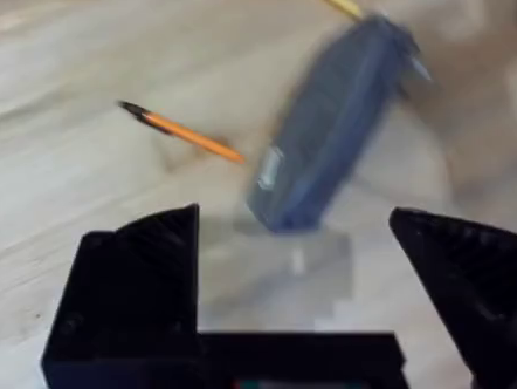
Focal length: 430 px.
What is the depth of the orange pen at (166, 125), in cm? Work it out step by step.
True span ≈ 14.4 cm
Endpoints: (120, 104), (243, 161)
Apparent span = sqrt((243 - 120)^2 + (161 - 104)^2) = 136 px
Distance from the camera = focal length * true span / apparent span = 430 * 14.4 / 136 = 45.5 cm
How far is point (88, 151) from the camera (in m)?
0.45
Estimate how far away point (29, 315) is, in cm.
42.6
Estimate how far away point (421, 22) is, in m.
0.47
